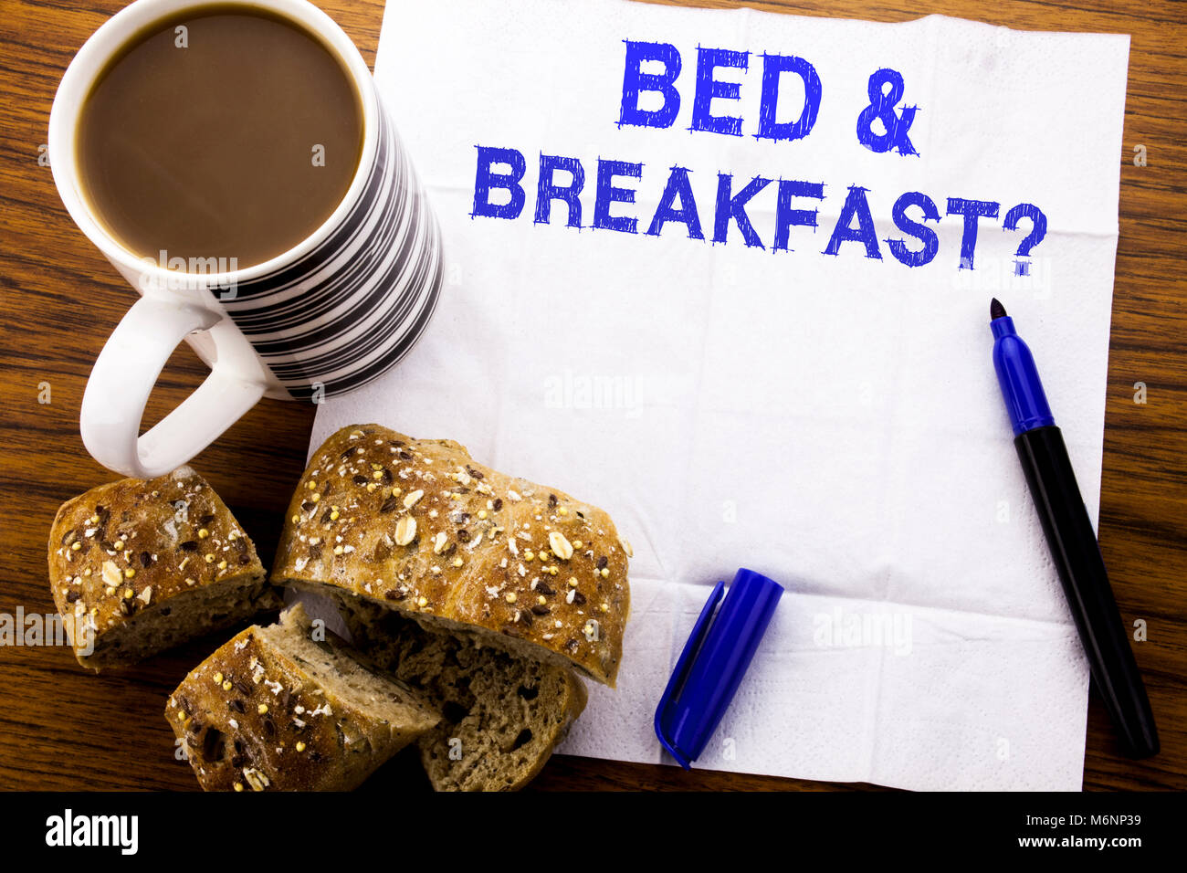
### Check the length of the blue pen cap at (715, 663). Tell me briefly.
5.3 cm end to end.

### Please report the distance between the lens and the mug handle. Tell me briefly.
Depth: 25.3 cm.

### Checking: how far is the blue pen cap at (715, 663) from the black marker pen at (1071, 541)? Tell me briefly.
My estimate is 10.1 cm.

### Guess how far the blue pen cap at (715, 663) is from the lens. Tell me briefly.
It's about 31.5 cm away.

